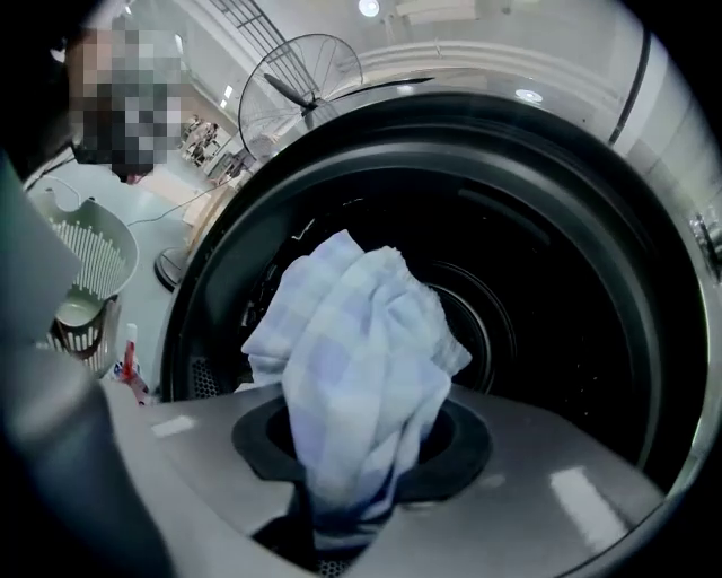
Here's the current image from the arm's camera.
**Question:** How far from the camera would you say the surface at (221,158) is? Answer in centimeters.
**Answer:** 254.8 centimeters

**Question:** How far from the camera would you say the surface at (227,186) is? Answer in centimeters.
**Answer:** 70.2 centimeters

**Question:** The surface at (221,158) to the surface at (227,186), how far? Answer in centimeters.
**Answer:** 376.8 centimeters

